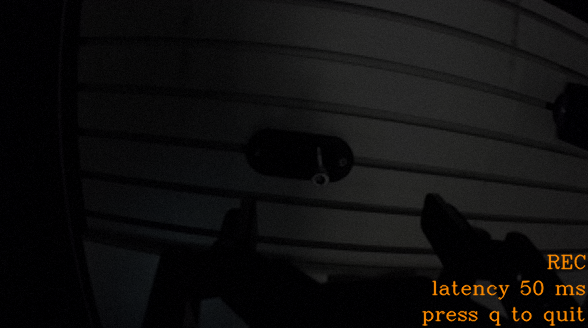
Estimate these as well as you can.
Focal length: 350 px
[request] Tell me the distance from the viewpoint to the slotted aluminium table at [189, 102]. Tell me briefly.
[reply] Looks like 321 millimeters.
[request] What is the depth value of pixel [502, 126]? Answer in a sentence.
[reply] The camera is 337 millimeters from pixel [502, 126].
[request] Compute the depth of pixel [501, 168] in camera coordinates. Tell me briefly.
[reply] 352 millimeters.
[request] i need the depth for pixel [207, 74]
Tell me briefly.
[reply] Close to 313 millimeters.
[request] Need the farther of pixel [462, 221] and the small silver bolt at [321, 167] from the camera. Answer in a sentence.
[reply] The small silver bolt at [321, 167] is deeper.
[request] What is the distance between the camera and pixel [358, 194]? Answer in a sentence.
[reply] It's about 355 millimeters away.
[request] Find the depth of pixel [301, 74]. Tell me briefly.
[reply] Estimated at 317 millimeters.
